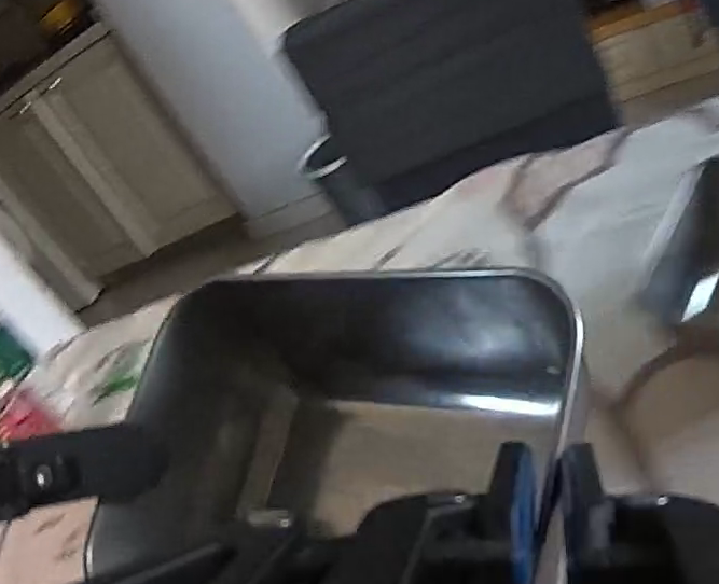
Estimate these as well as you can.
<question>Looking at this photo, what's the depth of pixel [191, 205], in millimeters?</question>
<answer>2849 mm</answer>
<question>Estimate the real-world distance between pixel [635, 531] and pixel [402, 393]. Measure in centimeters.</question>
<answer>14 cm</answer>
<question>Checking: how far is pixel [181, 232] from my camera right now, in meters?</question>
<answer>2.95 m</answer>
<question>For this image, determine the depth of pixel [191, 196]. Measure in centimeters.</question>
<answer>282 cm</answer>
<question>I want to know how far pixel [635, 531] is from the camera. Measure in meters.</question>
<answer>0.09 m</answer>
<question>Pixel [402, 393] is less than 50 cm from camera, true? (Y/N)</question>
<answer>Y</answer>
